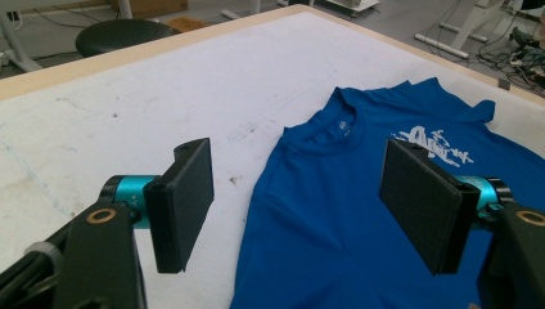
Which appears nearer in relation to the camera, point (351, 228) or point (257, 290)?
point (257, 290)

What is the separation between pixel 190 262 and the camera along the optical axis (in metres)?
0.203

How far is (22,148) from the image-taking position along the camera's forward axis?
253 mm

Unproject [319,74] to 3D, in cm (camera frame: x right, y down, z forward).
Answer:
(7.3, -12.6, 43.7)

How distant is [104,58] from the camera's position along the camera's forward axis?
383 mm

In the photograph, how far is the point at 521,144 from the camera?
0.357 m

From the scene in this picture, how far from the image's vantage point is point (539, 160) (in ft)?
1.129

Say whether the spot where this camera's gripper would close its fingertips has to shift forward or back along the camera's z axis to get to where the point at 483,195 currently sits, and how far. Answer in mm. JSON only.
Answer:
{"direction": "back", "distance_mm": 37}

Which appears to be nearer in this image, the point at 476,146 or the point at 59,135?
the point at 59,135

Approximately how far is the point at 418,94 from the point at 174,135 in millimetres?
356

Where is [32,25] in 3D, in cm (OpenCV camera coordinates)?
(-150.4, -81.0, 173.9)

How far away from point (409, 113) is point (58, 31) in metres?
2.154

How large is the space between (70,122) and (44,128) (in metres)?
0.022

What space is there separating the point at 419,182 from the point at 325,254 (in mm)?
147

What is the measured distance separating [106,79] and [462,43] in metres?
2.825

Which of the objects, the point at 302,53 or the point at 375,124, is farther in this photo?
the point at 302,53

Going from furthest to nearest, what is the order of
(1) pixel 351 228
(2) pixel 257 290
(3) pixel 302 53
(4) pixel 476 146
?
1. (3) pixel 302 53
2. (4) pixel 476 146
3. (1) pixel 351 228
4. (2) pixel 257 290

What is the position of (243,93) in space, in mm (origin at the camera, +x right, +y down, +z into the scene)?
(-38, -81, 369)

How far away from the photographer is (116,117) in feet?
0.986

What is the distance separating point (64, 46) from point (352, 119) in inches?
75.32

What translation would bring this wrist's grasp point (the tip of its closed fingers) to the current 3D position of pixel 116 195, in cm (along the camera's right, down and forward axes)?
(-5.2, 0.9, -3.6)

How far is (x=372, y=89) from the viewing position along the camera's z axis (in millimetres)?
426

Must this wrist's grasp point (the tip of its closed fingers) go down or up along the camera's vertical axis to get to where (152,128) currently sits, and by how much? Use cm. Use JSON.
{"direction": "up", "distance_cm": 3.0}

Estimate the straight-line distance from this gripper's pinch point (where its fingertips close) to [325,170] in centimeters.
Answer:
17.7

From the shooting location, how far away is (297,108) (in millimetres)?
361

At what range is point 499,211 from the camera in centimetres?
6.9

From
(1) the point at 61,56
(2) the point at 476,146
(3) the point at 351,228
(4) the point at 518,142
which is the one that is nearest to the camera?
(3) the point at 351,228
